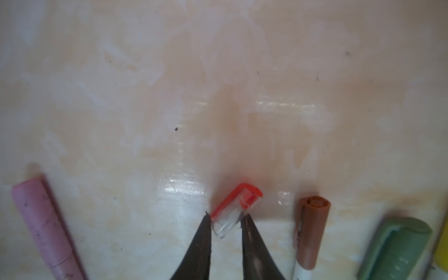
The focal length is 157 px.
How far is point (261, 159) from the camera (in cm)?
8.9
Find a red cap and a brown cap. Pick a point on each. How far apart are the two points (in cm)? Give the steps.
Red cap: pixel (236, 208), depth ≈ 8.8 cm
Brown cap: pixel (312, 230), depth ≈ 8.6 cm
Difference in the image plane ≈ 4.3 cm
Depth difference = 8.8 − 8.6 = 0.2 cm
Distance = √(difference in the image plane² + depth difference²) = √(4.3² + 0.2²) = 4.3 cm
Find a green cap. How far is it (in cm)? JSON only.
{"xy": [397, 247], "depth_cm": 8.7}
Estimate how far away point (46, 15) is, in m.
0.078
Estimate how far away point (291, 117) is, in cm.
8.2
